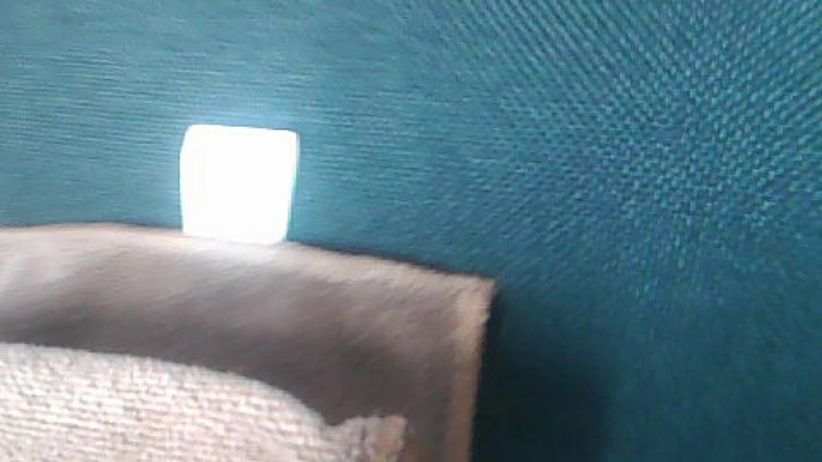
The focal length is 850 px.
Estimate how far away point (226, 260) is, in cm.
18.9
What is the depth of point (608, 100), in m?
0.160
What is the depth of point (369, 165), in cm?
18.1
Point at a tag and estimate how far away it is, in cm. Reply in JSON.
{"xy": [238, 182], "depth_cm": 19.1}
